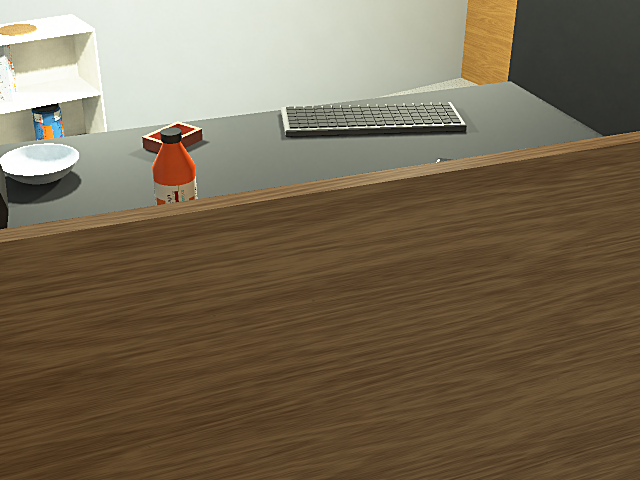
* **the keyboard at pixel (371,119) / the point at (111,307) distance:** 3.7 feet
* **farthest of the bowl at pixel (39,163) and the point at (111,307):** the bowl at pixel (39,163)
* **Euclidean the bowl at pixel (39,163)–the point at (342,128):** 1.9 feet
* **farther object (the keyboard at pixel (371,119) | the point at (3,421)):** the keyboard at pixel (371,119)
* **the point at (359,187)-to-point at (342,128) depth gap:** 3.3 feet
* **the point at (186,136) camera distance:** 5.3 feet
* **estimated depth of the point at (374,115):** 5.7 feet
